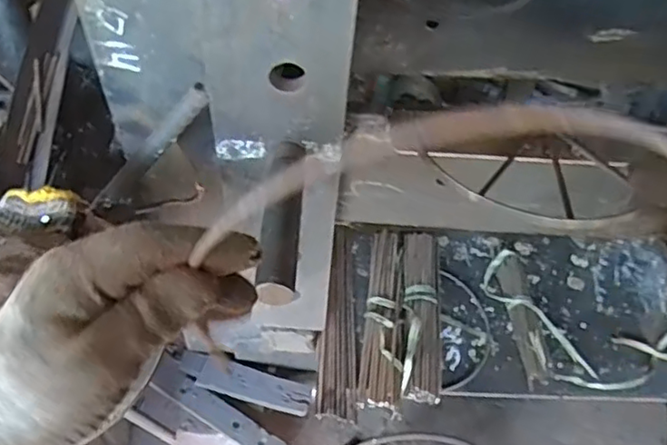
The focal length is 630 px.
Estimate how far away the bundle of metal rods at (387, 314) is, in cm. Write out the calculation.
Edges: (386, 228), (377, 407)
Real span ≈ 30.3 cm
Span in pixels = √((386 − 377)² + (407 − 228)²) = 179 px
Depth = focal length × real span ÷ span in pixels = 630 × 30.3 ÷ 179 = 106.6 cm
